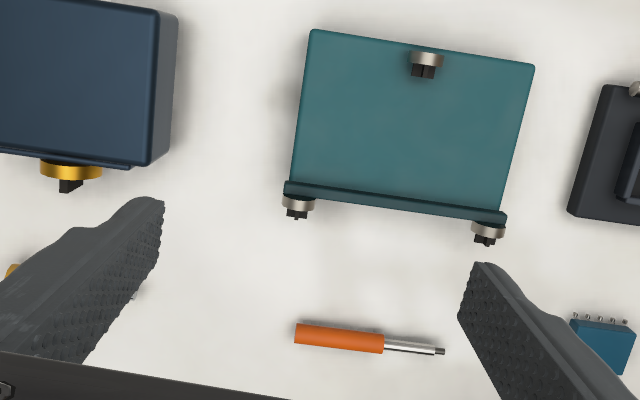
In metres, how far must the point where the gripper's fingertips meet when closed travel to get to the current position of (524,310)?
0.071

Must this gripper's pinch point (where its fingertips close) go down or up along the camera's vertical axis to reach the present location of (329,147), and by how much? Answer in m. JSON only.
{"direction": "up", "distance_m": 0.062}

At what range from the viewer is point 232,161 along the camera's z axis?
0.429 meters

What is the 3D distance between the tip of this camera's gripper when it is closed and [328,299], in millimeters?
289

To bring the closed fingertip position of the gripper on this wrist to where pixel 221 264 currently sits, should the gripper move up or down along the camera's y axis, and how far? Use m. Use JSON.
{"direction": "down", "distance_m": 0.035}

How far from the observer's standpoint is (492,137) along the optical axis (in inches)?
15.43

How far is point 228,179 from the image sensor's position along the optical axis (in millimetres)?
433

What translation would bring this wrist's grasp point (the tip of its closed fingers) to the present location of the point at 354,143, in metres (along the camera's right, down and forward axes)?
(0.028, -0.065, 0.207)

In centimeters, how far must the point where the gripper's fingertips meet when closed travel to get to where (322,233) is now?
26.4

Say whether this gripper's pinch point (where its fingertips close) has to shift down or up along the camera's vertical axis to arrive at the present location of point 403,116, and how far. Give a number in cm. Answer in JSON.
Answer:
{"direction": "up", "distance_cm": 8.5}

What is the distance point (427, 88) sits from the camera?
381mm

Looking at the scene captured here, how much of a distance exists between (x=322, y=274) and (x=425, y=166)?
13.6 centimetres

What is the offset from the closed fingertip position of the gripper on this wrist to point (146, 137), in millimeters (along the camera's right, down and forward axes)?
(-121, -66, 179)

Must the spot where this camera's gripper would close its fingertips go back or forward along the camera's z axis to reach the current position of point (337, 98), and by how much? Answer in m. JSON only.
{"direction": "forward", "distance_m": 0.197}

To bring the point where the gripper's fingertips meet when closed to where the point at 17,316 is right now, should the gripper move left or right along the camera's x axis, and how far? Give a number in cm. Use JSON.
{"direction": "left", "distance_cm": 5.5}

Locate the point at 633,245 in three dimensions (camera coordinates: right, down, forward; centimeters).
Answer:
(27.9, 4.0, 45.6)

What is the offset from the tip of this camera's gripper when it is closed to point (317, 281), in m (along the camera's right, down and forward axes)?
(-0.001, 0.051, 0.276)

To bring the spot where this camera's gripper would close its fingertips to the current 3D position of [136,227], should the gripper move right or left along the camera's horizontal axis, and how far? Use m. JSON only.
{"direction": "left", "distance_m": 0.052}

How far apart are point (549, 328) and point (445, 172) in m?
0.267

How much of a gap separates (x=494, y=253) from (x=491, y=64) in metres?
0.169
